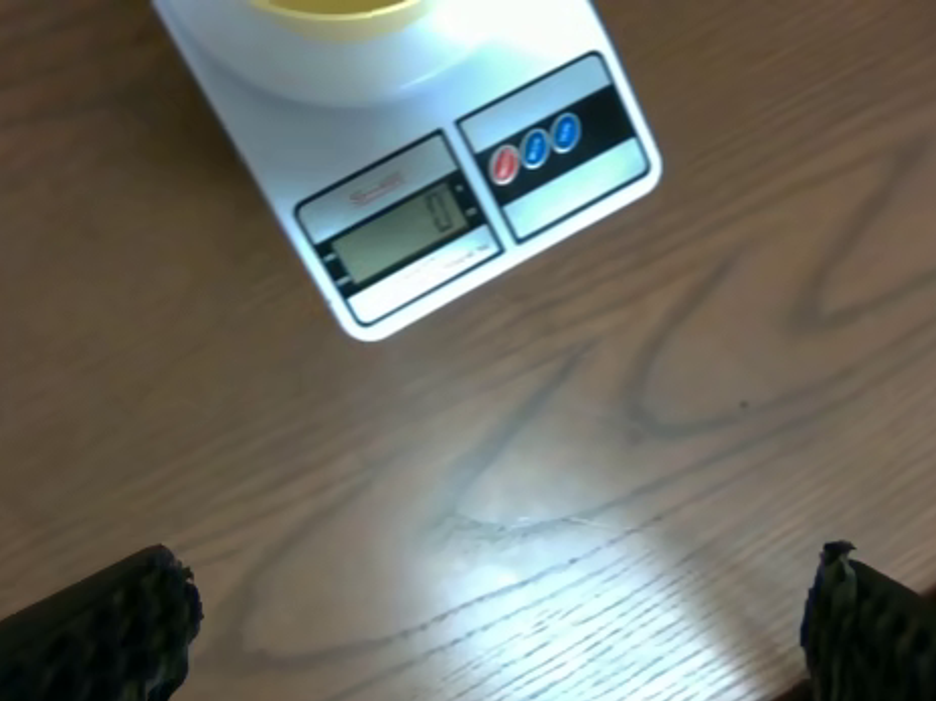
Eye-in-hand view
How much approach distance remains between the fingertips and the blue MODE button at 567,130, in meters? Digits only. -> 0.215
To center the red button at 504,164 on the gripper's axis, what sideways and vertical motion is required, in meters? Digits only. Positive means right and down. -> -0.001, -0.027
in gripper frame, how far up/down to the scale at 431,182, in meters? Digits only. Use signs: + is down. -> -0.021
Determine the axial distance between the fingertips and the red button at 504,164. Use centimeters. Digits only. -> 20.7
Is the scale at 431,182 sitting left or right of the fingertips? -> left
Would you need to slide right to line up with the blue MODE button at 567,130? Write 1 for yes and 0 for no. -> 1
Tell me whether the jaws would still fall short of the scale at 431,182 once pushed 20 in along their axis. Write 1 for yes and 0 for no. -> 0
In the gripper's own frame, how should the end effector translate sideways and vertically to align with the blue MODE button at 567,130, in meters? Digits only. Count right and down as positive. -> 0.025, -0.040
